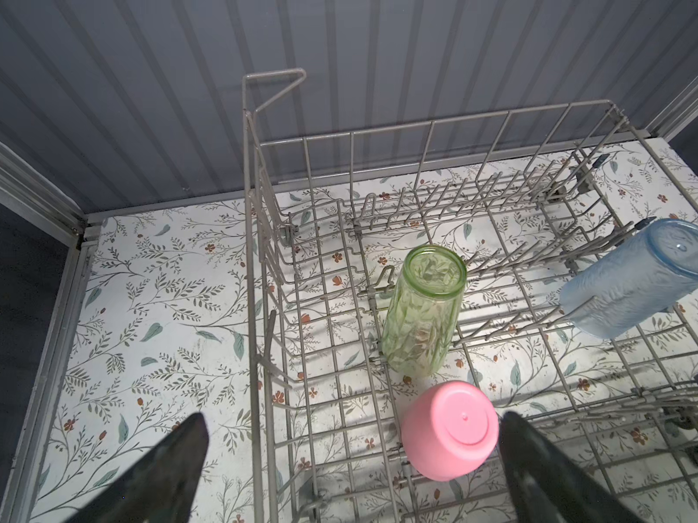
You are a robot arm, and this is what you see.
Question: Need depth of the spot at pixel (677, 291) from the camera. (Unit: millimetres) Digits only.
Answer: 285

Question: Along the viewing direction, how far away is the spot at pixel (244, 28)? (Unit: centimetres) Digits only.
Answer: 35.7

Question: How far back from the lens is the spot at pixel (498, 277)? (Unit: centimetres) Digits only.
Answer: 46.6

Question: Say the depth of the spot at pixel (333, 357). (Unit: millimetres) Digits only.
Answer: 412

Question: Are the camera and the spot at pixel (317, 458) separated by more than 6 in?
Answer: Yes.

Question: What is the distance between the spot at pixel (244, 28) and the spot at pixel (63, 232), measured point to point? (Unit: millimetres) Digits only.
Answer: 468

